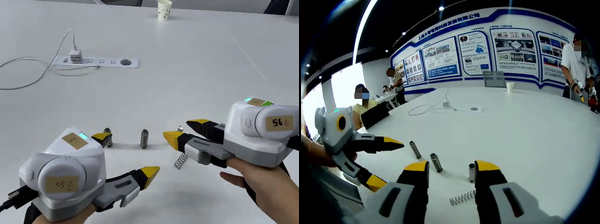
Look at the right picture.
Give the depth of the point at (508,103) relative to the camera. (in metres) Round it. Around 0.5 m.
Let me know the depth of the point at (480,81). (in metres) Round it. 2.1 m.
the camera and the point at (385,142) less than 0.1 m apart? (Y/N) N
